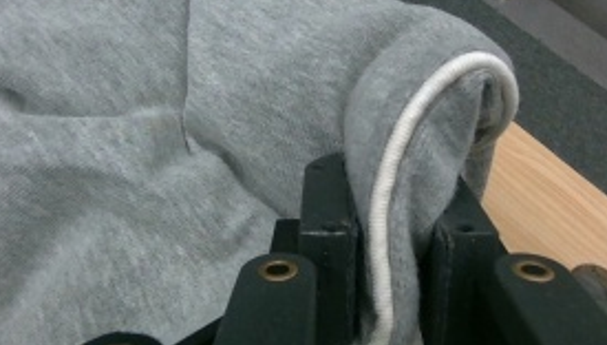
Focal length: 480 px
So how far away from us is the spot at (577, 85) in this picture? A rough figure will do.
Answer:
Around 129 centimetres.
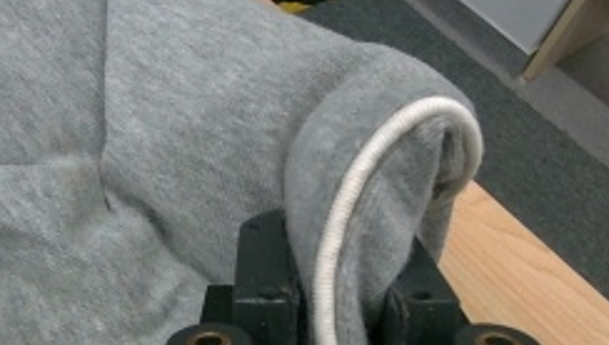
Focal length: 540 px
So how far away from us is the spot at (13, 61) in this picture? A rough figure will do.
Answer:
Around 10 centimetres.
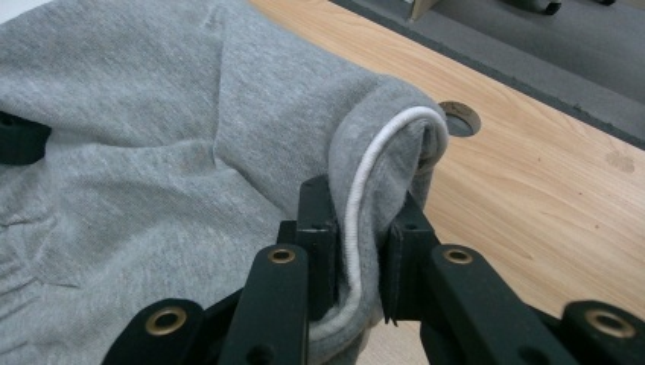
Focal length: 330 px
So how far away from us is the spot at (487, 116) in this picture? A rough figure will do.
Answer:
Around 34 centimetres.
